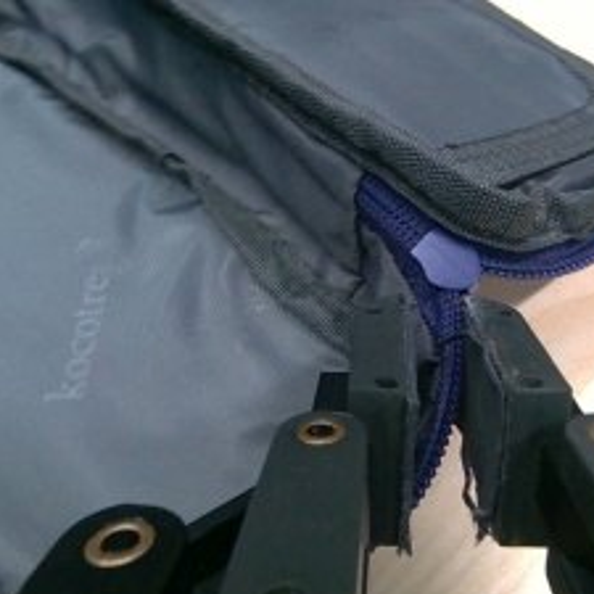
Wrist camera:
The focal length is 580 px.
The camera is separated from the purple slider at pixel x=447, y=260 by 4 inches.
